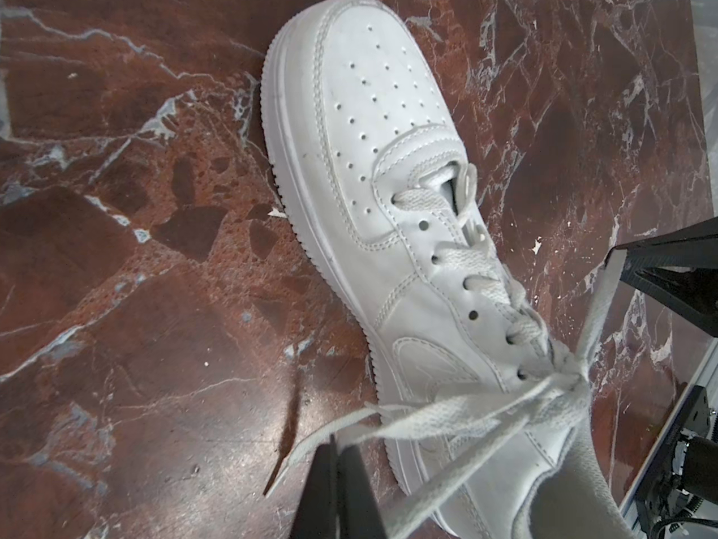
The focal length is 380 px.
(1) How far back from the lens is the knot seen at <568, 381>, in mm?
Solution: 160
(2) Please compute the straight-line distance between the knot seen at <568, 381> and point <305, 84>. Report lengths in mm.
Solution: 158
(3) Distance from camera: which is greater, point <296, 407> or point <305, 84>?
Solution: point <296, 407>
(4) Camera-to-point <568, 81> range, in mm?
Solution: 337
